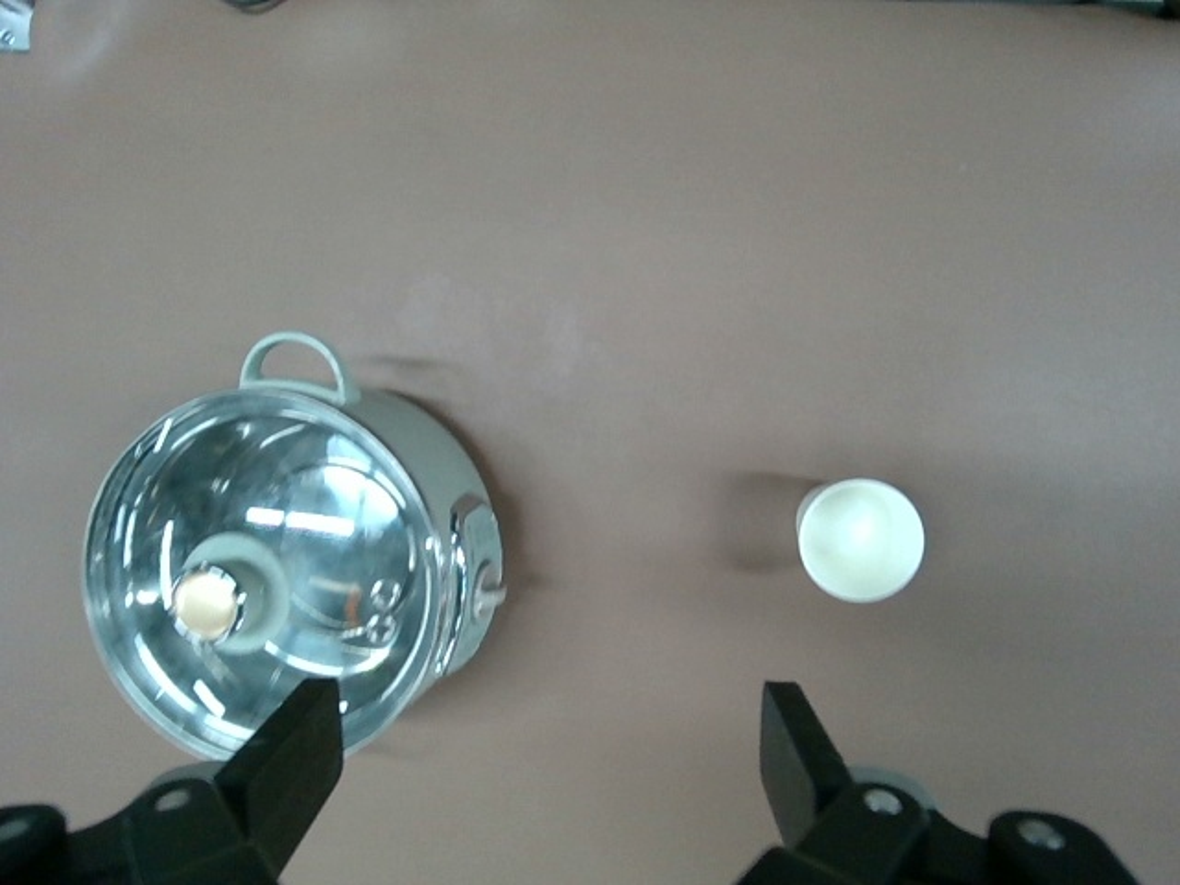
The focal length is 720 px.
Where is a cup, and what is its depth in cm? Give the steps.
Location: (861, 535)
Opposite edges: (801, 552), (923, 528)
Size in pixels = √((923 − 801)² + (552 − 528)²) = 124 px
Real size ≈ 7.7 cm
Depth = focal length × real size ÷ size in pixels = 720 × 7.7 ÷ 124 = 44.7 cm
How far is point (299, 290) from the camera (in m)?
0.572
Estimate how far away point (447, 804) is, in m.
0.584
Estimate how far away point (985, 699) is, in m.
0.528
